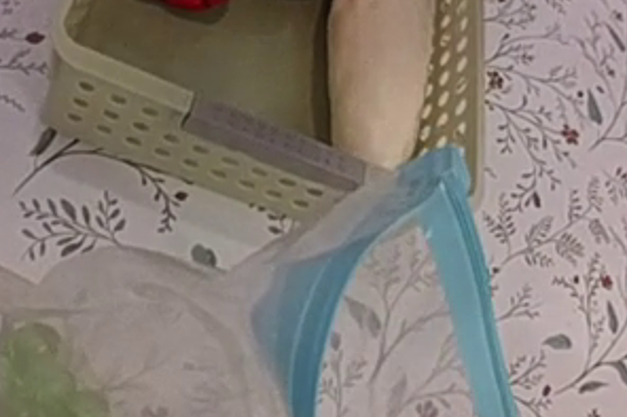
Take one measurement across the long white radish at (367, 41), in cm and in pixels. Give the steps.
Actual size ≈ 5.9 cm
Endpoints: (327, 41), (433, 41)
Apparent size = 433 - 327 = 106 px
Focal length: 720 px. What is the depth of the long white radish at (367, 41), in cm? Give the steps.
Distance from the camera = focal length × actual size / apparent size = 720 × 5.9 / 106 = 40.1 cm
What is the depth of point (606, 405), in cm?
42.8
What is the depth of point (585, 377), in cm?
42.9
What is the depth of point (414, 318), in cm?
38.3
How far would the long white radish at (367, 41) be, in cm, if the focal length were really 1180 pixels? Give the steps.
Distance from the camera = focal length × actual size / apparent size = 1180 × 5.9 / 106 = 65.7 cm
